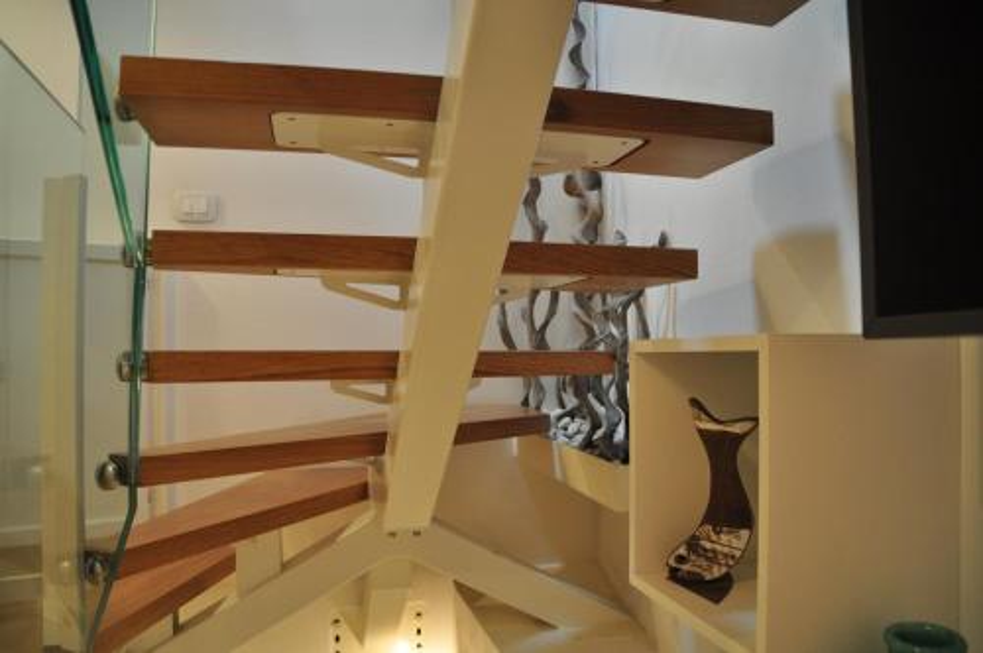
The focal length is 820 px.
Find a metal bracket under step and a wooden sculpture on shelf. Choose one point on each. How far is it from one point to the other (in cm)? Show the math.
Metal bracket under step: pixel (419, 136), depth: about 111.0 cm
Wooden sculpture on shelf: pixel (720, 510), depth: about 115.0 cm
Offset in the image plane: about 66.3 cm
Depth offset = 115.0 - 111.0 = 4.0 cm
Straight-line distance = sqrt(offset in the image plane^2 + depth offset^2) = sqrt(66.3^2 + 4.0^2) = 66.4 cm
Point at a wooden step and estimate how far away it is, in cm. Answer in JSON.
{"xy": [415, 101], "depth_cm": 102.4}
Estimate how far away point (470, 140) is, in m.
0.950
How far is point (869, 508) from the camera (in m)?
0.964
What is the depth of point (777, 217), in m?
1.403
